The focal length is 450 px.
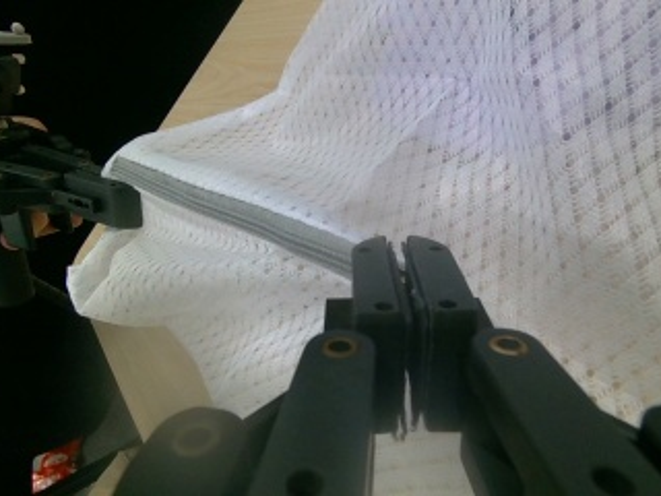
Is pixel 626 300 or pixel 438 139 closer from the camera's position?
pixel 626 300

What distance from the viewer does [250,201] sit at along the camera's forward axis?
180 millimetres

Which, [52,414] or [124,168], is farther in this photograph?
[52,414]

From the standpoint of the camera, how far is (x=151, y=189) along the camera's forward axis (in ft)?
0.719

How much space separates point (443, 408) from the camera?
8.0 centimetres

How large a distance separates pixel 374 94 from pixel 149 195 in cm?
12.0

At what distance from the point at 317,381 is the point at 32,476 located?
61.71 inches

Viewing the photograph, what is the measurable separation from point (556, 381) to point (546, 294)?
0.083 m

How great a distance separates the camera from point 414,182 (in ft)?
0.611

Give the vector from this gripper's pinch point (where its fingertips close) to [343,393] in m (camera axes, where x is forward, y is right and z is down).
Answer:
(-0.053, -0.014, 0.013)

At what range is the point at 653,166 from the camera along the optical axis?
0.120m

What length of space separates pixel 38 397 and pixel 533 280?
1.319m

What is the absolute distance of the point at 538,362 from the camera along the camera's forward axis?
6.3cm

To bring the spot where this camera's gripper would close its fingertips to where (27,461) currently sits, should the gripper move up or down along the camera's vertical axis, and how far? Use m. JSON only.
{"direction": "down", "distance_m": 0.558}

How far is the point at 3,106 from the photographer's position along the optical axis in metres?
0.276

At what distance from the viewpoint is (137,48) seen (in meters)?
0.757

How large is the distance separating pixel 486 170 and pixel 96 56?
0.768 metres

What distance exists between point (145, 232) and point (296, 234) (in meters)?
0.104

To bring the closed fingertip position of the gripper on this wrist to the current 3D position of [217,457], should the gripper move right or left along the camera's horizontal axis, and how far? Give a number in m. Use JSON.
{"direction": "left", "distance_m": 0.028}

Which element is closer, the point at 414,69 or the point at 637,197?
the point at 637,197

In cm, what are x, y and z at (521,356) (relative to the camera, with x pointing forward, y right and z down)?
(6.5, 2.8, 1.6)

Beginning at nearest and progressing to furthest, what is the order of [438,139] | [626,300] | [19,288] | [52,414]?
[626,300] < [438,139] < [19,288] < [52,414]

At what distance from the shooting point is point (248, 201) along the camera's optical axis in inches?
7.11

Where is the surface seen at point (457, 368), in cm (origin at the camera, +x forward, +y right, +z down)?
(7.7, 2.2, 2.1)

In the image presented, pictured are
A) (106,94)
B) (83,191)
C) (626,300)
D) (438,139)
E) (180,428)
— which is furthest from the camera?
(106,94)

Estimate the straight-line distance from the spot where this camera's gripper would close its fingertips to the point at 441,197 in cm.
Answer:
7.5

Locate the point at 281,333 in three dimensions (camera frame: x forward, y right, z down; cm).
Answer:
(18.2, -1.9, 3.5)
